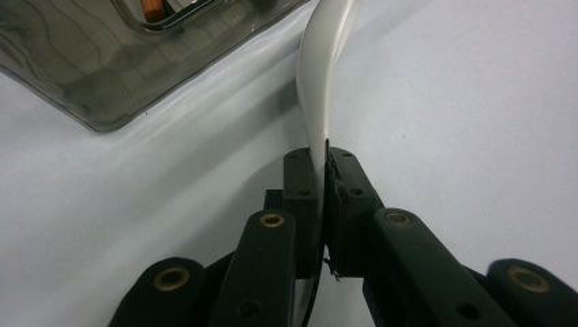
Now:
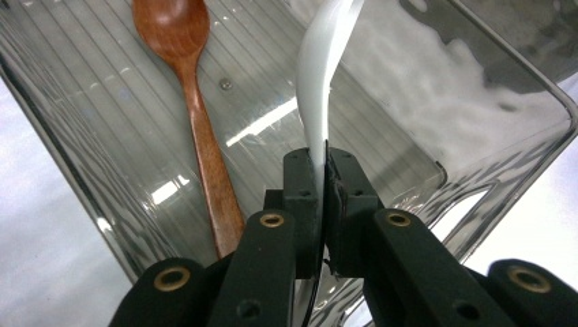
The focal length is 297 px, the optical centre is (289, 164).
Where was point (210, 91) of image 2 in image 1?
out of view
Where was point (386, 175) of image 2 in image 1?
out of view
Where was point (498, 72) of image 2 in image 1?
out of view
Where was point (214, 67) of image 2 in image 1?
out of view
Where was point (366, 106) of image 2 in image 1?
out of view
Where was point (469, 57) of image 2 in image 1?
out of view
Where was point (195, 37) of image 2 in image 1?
out of view
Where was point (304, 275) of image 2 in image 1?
on the gripper
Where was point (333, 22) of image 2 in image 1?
moved
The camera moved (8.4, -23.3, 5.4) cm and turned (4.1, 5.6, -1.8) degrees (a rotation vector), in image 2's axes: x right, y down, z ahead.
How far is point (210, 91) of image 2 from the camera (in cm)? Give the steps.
Same point in image 1: out of view, so can't triangulate
Depth by eye ≈ 17.4 cm
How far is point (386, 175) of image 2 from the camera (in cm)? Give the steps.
Same point in image 1: out of view, so can't triangulate
Depth by eye ≈ 17.4 cm
